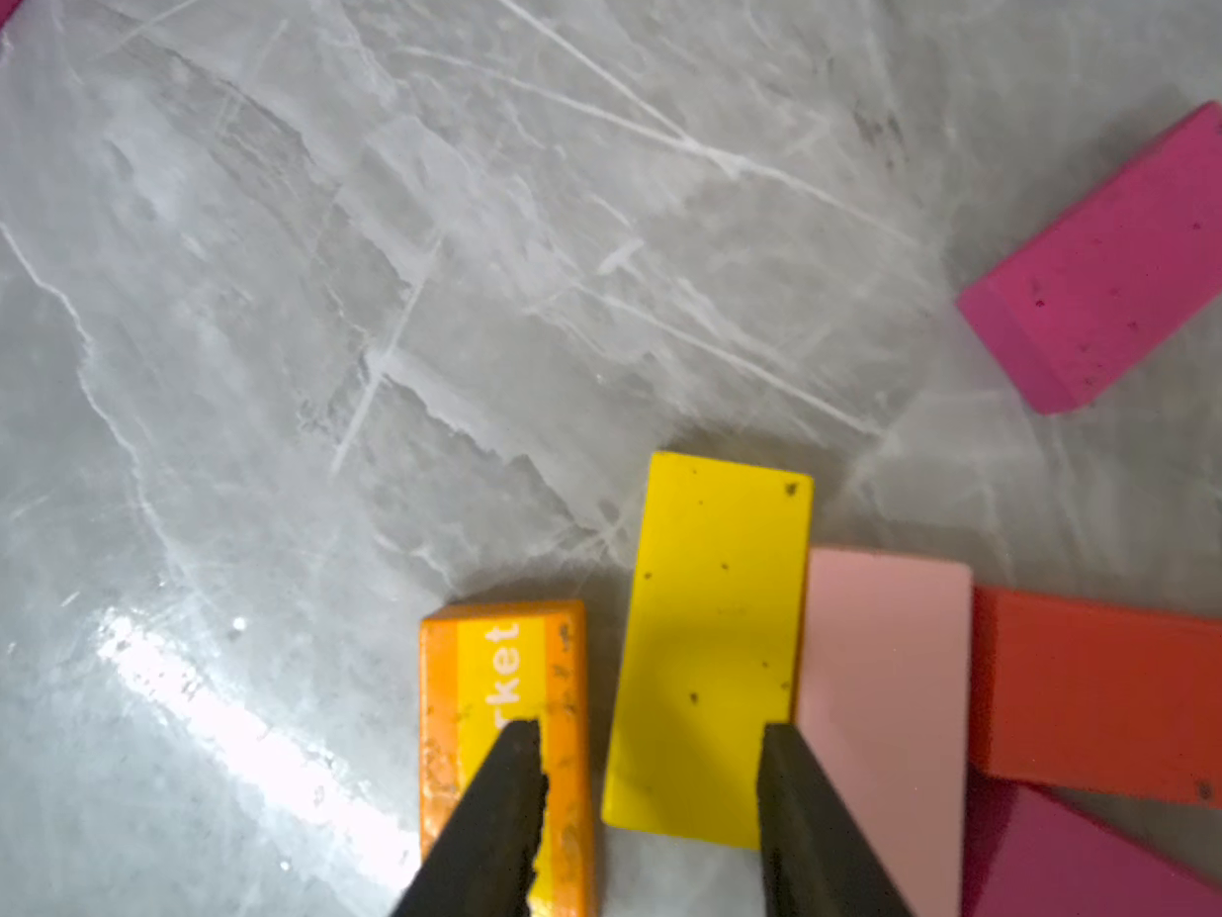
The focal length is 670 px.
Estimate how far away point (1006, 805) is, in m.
0.12
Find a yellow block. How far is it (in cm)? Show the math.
Position in the image: (711, 644)
Edge pixels: (626, 638), (796, 663)
Apparent size = √((796 - 626)² + (663 - 638)²) = 172 px
True size ≈ 3.0 cm
Distance from the camera = focal length · true size / apparent size = 670 · 3.0 / 172 = 11.7 cm
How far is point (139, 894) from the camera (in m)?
0.12
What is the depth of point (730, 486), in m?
0.12
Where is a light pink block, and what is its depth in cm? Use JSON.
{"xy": [883, 697], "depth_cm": 11.7}
